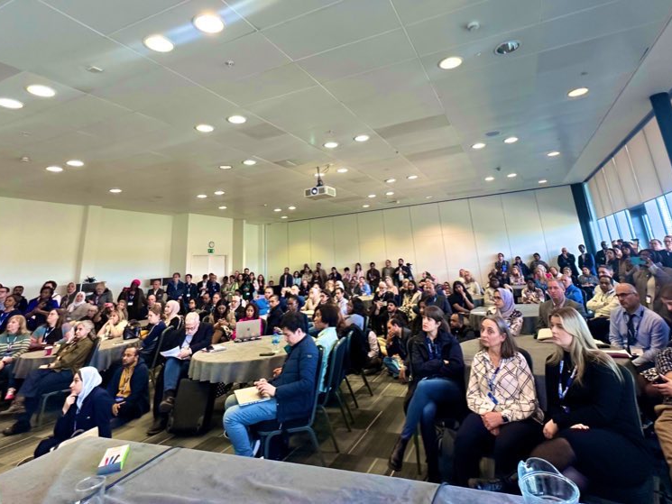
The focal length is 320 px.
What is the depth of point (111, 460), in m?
1.28
